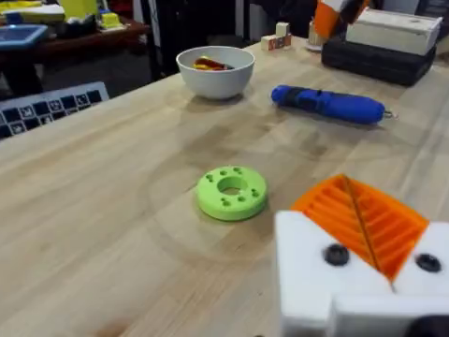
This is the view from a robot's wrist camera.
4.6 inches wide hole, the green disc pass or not yes
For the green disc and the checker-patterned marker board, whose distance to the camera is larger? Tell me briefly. The checker-patterned marker board, I'd say.
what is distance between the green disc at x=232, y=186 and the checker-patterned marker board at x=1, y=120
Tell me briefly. About 47.5 inches.
